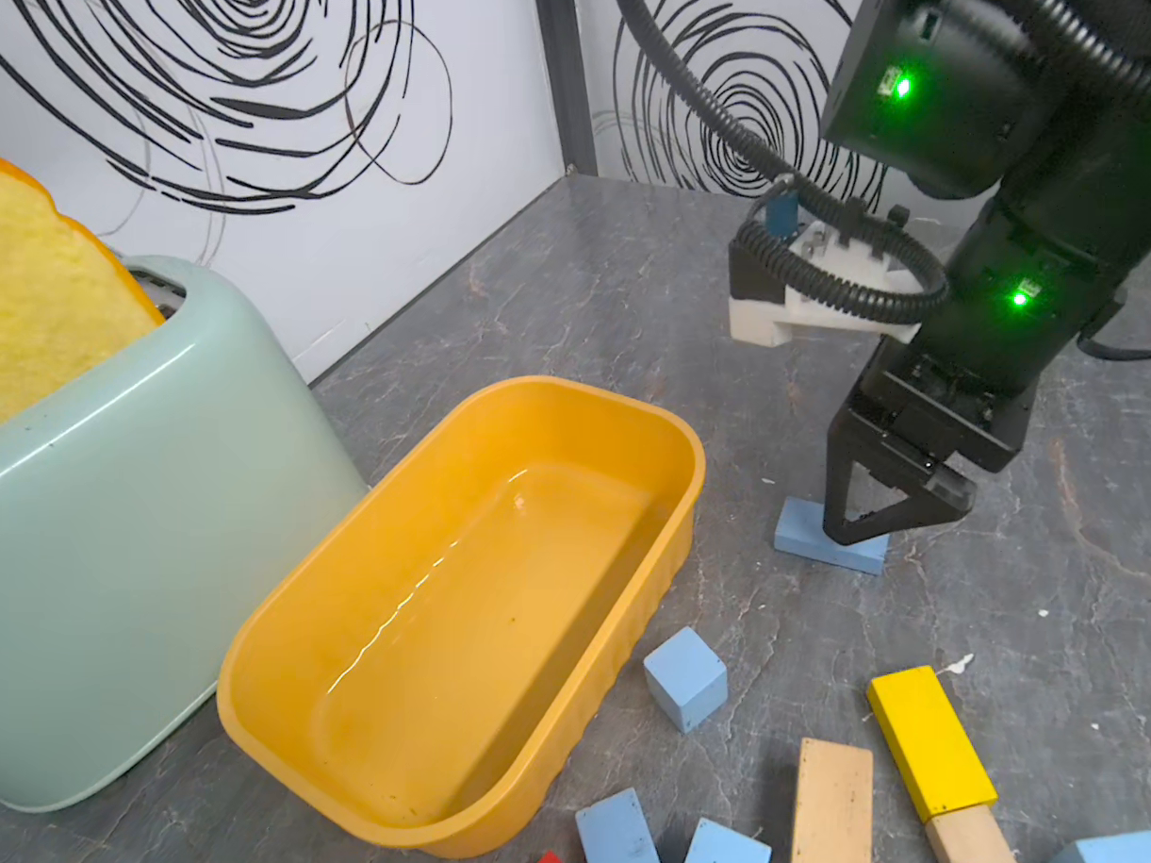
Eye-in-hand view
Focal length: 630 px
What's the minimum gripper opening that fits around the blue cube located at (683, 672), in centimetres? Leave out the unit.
3.4
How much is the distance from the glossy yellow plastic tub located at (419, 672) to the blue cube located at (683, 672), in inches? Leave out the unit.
5.8
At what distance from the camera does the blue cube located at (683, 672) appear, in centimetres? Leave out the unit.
30.0
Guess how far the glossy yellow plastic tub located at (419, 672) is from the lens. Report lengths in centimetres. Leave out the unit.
34.5
